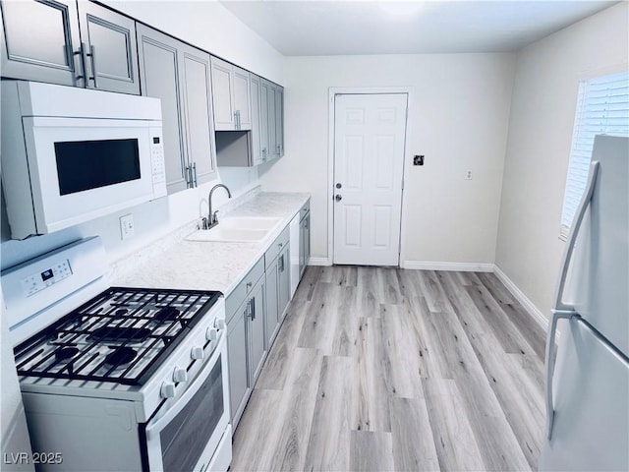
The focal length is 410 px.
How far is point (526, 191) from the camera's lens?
163 inches

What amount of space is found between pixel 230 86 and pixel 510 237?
336 cm

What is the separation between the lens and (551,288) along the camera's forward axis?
352 centimetres

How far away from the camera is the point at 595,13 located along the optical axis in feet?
9.75

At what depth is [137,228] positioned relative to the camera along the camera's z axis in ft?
7.80

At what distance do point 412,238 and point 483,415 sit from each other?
284cm

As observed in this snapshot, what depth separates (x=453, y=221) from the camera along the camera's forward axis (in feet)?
16.5

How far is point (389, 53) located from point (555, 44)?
167 centimetres

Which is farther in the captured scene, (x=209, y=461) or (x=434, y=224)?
(x=434, y=224)

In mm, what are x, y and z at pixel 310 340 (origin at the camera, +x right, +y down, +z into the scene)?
(-37, 865, 3424)

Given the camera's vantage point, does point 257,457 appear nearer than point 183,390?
No

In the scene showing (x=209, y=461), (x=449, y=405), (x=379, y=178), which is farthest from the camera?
(x=379, y=178)

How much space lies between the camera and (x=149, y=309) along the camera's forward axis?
1744mm

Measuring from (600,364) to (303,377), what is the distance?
195 cm

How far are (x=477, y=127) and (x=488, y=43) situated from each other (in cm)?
93

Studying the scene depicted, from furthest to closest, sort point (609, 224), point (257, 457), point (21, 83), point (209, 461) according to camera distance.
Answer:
1. point (257, 457)
2. point (209, 461)
3. point (609, 224)
4. point (21, 83)

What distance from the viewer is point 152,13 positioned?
1868mm

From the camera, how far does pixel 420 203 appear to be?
502 cm

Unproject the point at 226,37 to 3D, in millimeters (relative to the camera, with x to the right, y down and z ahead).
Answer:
(-600, -1351, 2826)

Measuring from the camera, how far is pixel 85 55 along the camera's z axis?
141 centimetres

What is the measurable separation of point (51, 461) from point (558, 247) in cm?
363

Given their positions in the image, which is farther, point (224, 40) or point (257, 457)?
point (224, 40)

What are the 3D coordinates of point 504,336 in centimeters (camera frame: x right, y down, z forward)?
(160, 85, 349)
